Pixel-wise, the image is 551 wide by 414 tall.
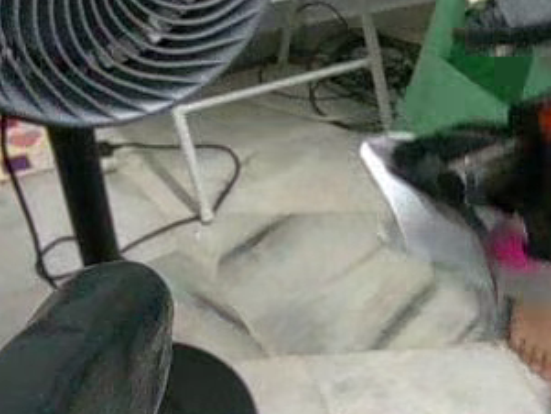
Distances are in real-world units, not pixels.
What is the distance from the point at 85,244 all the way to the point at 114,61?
10.10 inches

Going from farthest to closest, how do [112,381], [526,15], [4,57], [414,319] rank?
[414,319]
[4,57]
[526,15]
[112,381]

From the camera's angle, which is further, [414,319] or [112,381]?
[414,319]

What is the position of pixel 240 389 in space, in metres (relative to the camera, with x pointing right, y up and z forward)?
(-0.044, -0.238, 0.967)

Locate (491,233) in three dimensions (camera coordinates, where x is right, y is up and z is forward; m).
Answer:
(0.077, -0.009, 0.260)

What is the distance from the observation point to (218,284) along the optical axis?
112.2 centimetres

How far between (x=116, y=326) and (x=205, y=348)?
3.190 feet

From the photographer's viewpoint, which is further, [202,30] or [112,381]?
[202,30]

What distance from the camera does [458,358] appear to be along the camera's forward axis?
1044 mm

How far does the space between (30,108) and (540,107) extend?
1.106ft

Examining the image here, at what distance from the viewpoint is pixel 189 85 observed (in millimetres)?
527

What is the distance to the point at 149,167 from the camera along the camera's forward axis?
1312 mm

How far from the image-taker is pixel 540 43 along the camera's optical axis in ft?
0.629

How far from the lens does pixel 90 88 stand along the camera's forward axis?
50.5 cm

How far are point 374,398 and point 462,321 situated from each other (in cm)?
20.6

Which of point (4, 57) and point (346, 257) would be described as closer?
point (4, 57)

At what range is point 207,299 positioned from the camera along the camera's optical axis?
109.9cm

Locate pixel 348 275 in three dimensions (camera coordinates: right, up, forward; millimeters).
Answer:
(115, -108, 1153)

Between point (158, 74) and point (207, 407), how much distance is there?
54.2 centimetres

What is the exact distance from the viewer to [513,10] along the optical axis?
210 mm

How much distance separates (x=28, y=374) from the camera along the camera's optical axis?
7.0 centimetres

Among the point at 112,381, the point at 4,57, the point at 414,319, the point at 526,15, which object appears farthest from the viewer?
the point at 414,319

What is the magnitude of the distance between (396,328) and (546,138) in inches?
34.17
